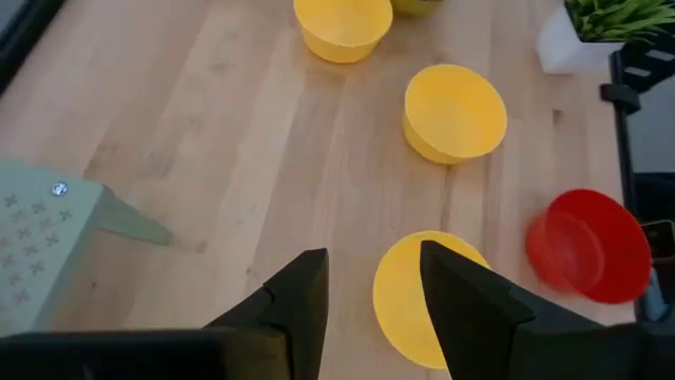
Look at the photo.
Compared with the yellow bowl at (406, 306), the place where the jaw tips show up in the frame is higher.
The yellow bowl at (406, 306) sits 25 cm from the gripper's fingertips.
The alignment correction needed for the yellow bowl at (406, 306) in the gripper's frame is 6 cm right and 17 cm down.
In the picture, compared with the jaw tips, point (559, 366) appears lower.
